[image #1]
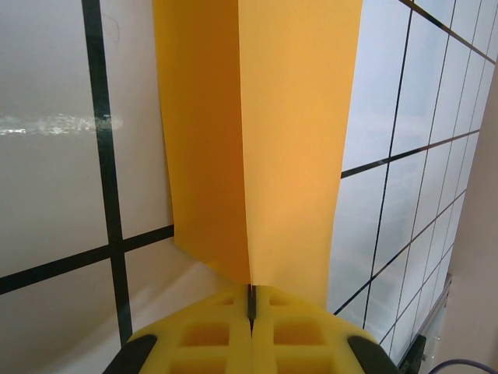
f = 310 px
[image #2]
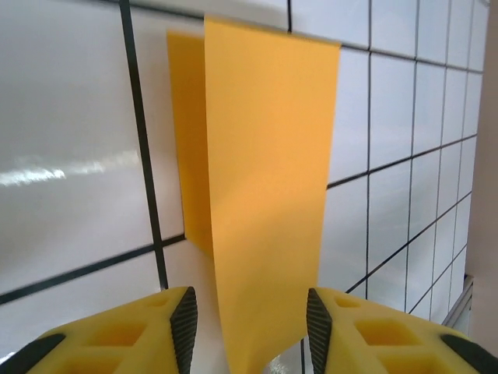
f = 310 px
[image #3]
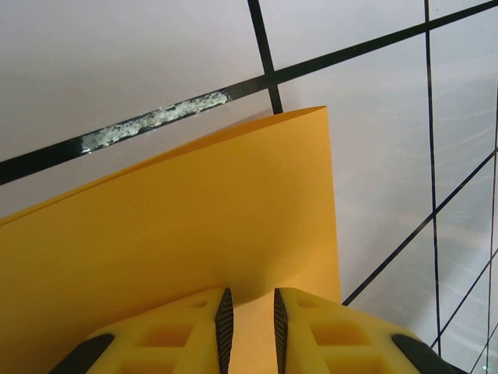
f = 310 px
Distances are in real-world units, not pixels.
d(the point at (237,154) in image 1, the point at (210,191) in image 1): 1.4 cm
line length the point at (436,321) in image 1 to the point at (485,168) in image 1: 30.5 cm
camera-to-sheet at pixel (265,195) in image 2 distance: 15.5 cm
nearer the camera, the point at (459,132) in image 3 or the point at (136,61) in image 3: the point at (136,61) in image 3
